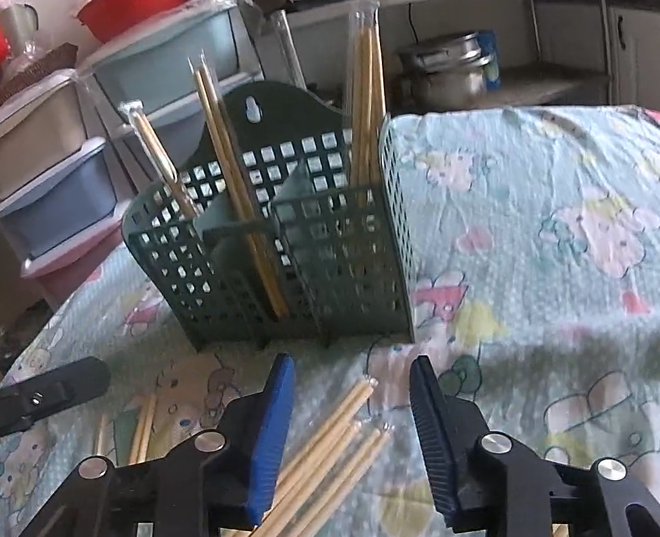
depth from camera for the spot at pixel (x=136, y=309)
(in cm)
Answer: 36.2
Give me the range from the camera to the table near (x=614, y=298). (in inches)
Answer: 8.2
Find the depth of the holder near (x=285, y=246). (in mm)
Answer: 216
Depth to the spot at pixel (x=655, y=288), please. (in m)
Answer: 0.200
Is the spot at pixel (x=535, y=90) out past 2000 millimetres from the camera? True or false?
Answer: false
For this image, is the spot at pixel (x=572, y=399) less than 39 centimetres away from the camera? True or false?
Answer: true
